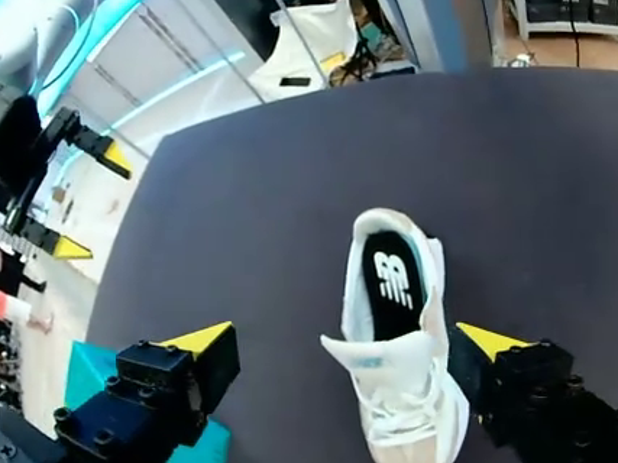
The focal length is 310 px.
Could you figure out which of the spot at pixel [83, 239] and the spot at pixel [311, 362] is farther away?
spot at pixel [83, 239]
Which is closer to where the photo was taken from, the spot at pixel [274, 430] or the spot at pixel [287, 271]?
spot at pixel [274, 430]
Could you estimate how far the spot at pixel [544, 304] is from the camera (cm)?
25.0
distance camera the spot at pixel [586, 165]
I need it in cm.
26.8
